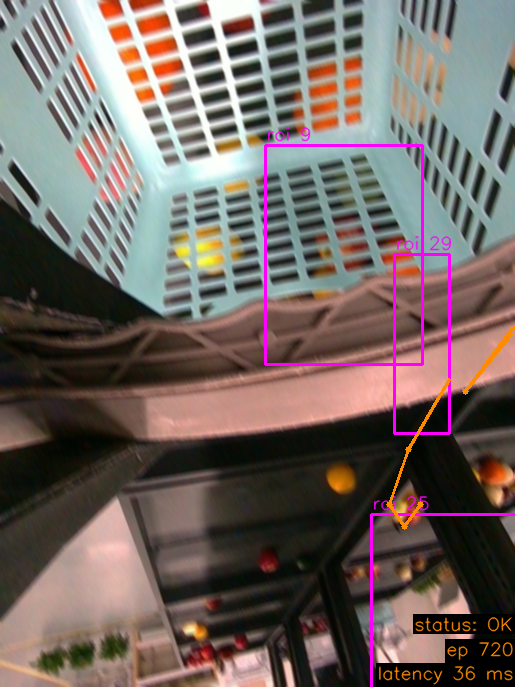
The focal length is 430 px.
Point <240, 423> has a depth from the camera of 8cm.
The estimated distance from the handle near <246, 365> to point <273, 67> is 30cm.
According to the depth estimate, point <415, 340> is 8cm from the camera.
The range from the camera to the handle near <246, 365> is 8cm.
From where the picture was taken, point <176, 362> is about 8cm away.
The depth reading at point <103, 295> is 7cm.
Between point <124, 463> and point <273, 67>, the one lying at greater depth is point <273, 67>.
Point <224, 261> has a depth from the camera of 32cm.
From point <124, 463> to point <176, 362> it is 2cm.
